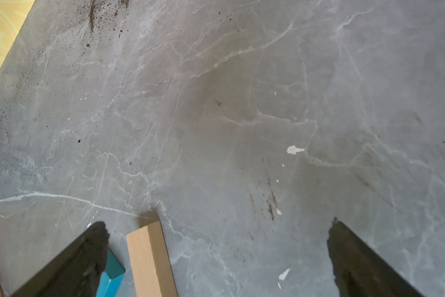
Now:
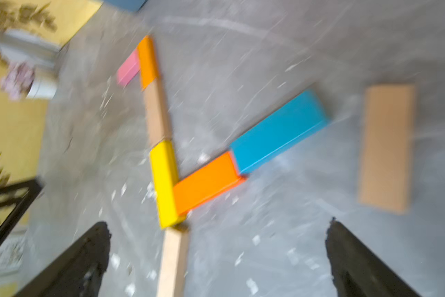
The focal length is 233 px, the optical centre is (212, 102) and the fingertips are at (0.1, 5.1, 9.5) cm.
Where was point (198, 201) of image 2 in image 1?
out of view
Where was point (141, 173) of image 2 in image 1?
out of view
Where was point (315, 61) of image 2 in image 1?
[100, 213]
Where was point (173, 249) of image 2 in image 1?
out of view
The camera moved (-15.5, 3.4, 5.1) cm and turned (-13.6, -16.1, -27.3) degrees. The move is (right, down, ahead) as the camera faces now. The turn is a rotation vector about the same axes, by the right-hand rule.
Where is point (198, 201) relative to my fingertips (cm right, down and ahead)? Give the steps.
Match in image 1: out of view, so can't triangulate
Depth by eye ≈ 24.0 cm
Right of the camera ≈ -1.5 cm
Down from the camera ≈ 9.5 cm
Offset = (right, down, depth) − fingertips = (-1.5, 9.5, 24.0) − (0.1, 5.1, 9.5) = (-1.6, 4.4, 14.5) cm
Is that point where the fingertips would close? no
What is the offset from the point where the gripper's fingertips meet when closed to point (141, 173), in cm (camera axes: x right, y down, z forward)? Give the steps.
Match in image 1: out of view, so can't triangulate
Depth by eye ≈ 33.4 cm
Right of the camera ≈ -10.3 cm
Down from the camera ≈ 9.5 cm
Offset = (right, down, depth) − fingertips = (-10.3, 9.5, 33.4) − (0.1, 5.1, 9.5) = (-10.4, 4.4, 23.9) cm
Is that point where the fingertips would close? no
